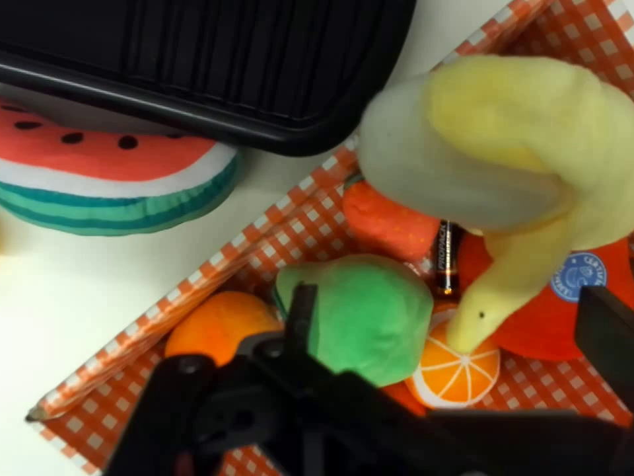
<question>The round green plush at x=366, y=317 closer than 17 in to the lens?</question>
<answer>Yes</answer>
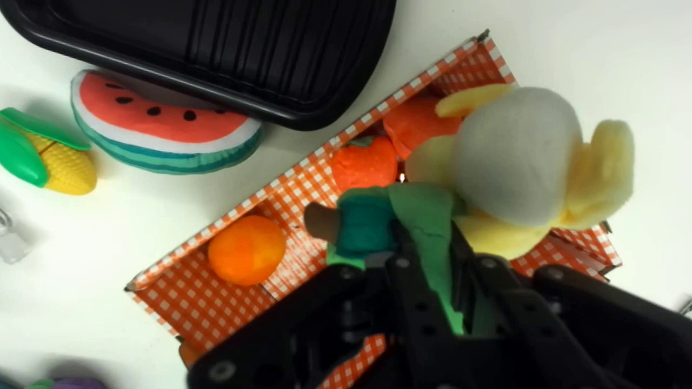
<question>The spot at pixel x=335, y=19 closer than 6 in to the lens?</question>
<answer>No</answer>
